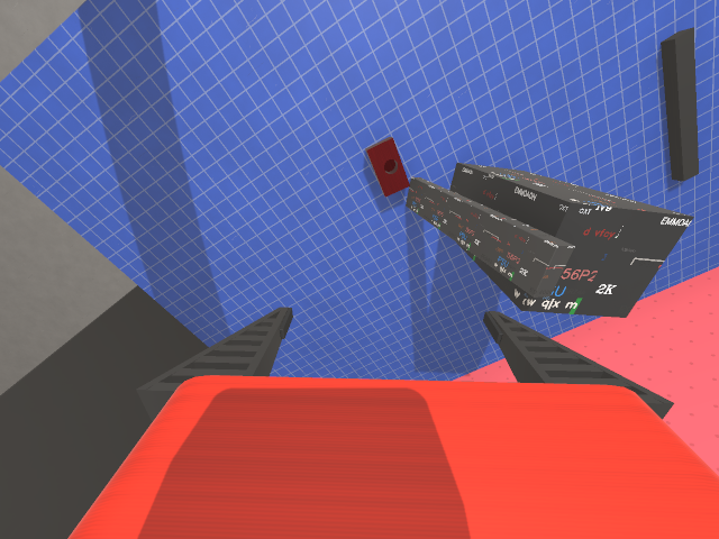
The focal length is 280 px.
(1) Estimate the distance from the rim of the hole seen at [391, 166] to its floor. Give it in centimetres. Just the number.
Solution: 2.1
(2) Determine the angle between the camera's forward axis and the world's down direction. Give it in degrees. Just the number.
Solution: 28
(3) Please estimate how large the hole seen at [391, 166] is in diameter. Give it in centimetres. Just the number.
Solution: 1.9
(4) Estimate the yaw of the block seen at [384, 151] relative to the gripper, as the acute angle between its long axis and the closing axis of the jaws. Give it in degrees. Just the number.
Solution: 66
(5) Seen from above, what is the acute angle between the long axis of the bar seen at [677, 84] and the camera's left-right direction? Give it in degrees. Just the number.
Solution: 58
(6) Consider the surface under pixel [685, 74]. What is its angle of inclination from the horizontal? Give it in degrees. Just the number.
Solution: 0
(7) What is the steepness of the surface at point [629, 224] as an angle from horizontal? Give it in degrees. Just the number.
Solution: 0
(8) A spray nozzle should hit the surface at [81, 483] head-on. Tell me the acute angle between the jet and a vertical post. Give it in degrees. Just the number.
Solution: 90
